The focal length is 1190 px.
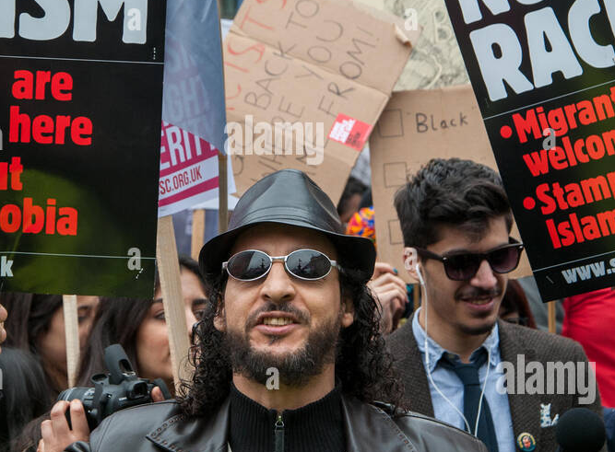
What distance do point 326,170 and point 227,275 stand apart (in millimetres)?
2018

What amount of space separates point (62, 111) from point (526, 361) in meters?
1.77

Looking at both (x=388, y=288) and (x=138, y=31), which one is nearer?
(x=138, y=31)

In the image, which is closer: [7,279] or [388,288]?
[7,279]

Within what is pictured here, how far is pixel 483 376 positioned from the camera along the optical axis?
3.94 m

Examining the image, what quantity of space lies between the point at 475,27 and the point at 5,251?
5.39 feet

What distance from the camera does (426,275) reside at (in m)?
4.01

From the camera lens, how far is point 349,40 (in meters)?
5.13

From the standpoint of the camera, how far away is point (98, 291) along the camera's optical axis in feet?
10.2

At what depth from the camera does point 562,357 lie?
13.0 ft

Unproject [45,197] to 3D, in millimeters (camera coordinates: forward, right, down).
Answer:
(3081, -680, -74)

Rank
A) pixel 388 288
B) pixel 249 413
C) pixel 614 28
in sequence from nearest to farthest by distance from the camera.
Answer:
pixel 249 413 → pixel 614 28 → pixel 388 288

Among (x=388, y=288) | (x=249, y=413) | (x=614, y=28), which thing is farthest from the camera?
(x=388, y=288)

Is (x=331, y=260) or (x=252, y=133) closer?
(x=331, y=260)

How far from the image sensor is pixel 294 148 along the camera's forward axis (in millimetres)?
5090

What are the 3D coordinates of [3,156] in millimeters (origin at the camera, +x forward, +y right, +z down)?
(3070, -789, -179)

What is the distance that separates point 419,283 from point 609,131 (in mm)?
941

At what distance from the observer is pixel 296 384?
9.38ft

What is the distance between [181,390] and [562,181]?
1.32m

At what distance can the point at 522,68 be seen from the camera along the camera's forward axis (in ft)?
12.1

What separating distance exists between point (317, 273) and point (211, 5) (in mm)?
1457

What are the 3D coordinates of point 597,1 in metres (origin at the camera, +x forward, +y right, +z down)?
(3.63, 0.88, -0.68)

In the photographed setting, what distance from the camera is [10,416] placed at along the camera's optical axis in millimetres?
4194
